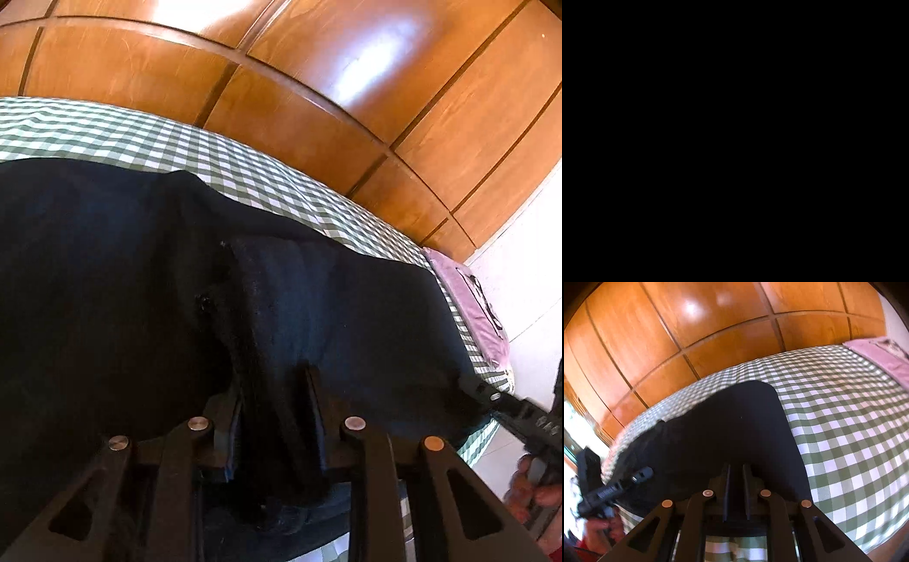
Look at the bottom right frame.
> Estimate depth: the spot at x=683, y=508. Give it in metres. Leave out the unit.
0.066
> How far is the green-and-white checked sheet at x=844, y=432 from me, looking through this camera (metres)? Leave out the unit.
0.129
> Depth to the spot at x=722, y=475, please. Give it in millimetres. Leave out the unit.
97
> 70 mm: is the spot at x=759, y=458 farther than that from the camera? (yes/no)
Yes
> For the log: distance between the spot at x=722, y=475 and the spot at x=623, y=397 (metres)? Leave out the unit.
0.872
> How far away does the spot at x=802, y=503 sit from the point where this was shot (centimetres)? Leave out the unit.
6.4
